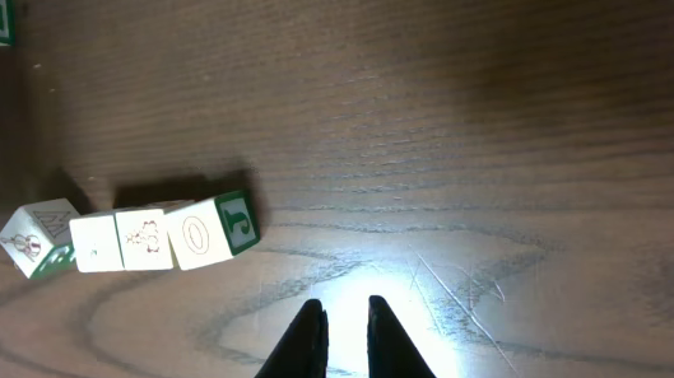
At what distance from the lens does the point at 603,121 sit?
0.170 m

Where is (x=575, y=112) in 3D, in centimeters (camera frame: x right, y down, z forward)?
(10.1, -3.2, 17.3)

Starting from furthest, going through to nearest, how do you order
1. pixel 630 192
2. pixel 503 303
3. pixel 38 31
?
pixel 38 31 → pixel 503 303 → pixel 630 192

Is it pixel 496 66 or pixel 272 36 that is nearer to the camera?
pixel 496 66

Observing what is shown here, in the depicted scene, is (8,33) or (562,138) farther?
(8,33)

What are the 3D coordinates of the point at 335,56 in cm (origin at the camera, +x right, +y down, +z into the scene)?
(-0.1, -6.4, 19.7)

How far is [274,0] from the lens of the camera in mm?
201

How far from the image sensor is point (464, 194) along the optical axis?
0.622 ft

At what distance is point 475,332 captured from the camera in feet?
0.647

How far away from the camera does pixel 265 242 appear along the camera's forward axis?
0.221m

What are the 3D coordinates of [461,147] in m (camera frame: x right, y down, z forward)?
(0.057, -0.019, 0.187)

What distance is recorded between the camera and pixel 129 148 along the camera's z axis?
0.236 m

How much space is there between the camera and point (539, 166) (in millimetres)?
179

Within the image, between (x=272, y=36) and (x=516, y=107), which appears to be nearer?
(x=516, y=107)

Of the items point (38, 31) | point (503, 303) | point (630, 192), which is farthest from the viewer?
point (38, 31)

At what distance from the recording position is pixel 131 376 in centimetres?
26.1

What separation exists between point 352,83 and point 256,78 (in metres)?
0.050

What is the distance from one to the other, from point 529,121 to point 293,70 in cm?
11.2

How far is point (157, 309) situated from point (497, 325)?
0.625 feet

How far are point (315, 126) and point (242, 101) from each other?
42 mm

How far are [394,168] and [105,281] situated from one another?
0.633 ft

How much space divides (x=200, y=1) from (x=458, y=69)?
135 millimetres

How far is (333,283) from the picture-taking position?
21.4 cm
